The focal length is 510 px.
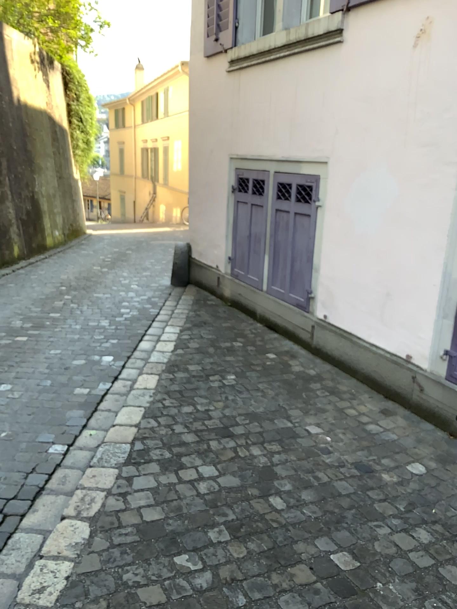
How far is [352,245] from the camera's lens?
148 inches

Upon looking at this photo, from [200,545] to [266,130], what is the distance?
12.1ft

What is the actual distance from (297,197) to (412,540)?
293cm

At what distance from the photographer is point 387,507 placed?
2.37m

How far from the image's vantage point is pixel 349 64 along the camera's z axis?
3596 millimetres

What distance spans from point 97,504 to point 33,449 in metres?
0.66

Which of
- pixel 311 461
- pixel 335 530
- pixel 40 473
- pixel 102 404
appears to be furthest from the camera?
pixel 102 404

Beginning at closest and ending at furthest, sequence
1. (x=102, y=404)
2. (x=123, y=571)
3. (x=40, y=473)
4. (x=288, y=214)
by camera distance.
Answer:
(x=123, y=571)
(x=40, y=473)
(x=102, y=404)
(x=288, y=214)

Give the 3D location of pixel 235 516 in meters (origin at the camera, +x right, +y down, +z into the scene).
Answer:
(0.03, 0.91, 2.17)

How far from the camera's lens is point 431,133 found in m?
3.02

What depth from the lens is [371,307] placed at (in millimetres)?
3670

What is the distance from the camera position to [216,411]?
10.1ft

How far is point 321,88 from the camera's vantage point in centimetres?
390

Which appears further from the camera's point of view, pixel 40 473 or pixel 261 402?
pixel 261 402

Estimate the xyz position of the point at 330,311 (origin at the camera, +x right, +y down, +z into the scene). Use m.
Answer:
(0.81, 0.07, 4.09)

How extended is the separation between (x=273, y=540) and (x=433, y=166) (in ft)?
7.45

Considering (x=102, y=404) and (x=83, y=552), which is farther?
(x=102, y=404)

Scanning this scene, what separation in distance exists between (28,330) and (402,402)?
3.14 m

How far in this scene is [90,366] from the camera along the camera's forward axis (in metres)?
3.69

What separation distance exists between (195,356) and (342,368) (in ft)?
3.73

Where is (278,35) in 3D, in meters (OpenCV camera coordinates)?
(0.41, -2.23, 4.25)

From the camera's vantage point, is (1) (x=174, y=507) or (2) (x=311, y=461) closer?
(1) (x=174, y=507)

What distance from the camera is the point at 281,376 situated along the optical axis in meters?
3.78
